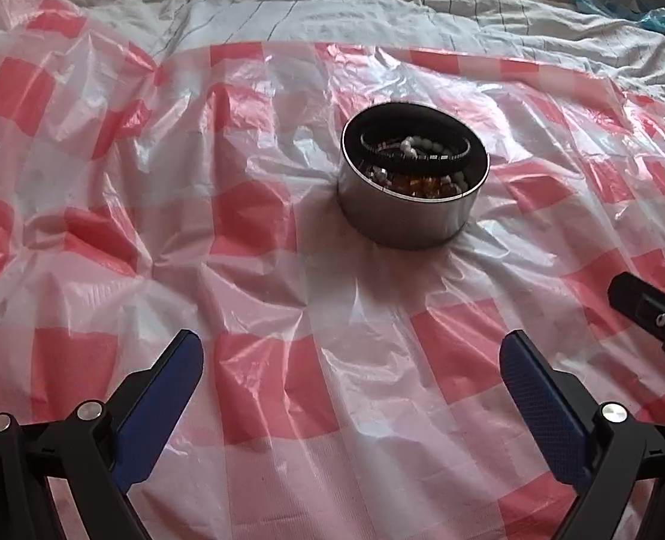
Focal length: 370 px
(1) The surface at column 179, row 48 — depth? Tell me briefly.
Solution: The depth is 33.2 cm.
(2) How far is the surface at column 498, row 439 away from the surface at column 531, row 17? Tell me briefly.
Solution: That's roughly 76.7 cm.
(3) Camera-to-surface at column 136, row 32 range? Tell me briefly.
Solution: Its depth is about 33.7 cm.
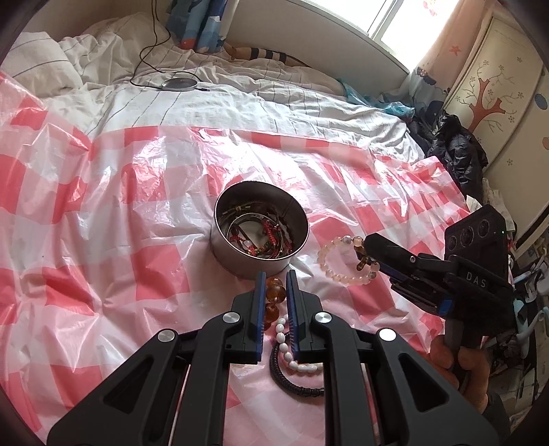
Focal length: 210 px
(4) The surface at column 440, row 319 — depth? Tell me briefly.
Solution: The depth is 23.8 cm.
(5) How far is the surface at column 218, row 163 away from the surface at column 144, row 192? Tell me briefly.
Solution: That's roughly 11.9 cm.
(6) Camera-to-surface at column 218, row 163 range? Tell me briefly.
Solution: Its depth is about 28.9 cm.
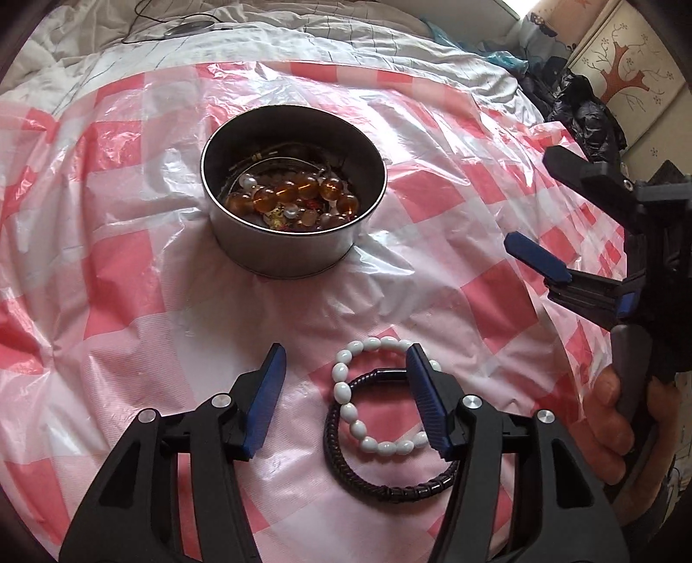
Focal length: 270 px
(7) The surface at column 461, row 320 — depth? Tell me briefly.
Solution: The depth is 15.7 cm.
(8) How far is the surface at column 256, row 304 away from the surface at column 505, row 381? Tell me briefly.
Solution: That's roughly 16.4 cm.
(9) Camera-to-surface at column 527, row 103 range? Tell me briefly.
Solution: Its depth is about 60.8 cm.
